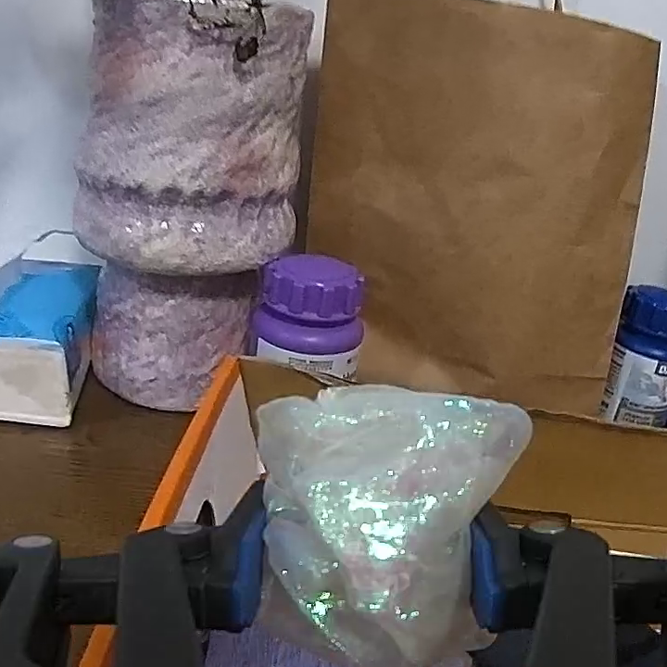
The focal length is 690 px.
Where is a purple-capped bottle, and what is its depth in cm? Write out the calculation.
Pixel: (308, 326)
Endpoints: (261, 302), (361, 322)
Size in pixels = √((361 − 261)² + (322 − 302)²) = 102 px
True size ≈ 5.6 cm
Depth = focal length × true size ÷ size in pixels = 690 × 5.6 ÷ 102 = 37.9 cm
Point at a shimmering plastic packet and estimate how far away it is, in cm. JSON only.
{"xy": [380, 481], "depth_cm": 11.2}
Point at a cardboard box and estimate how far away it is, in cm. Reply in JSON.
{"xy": [642, 489], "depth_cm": 35.0}
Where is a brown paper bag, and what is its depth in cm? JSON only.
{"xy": [483, 138], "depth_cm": 37.6}
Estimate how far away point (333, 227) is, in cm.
41.7
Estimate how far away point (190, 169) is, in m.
0.33
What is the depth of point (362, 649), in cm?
10.8
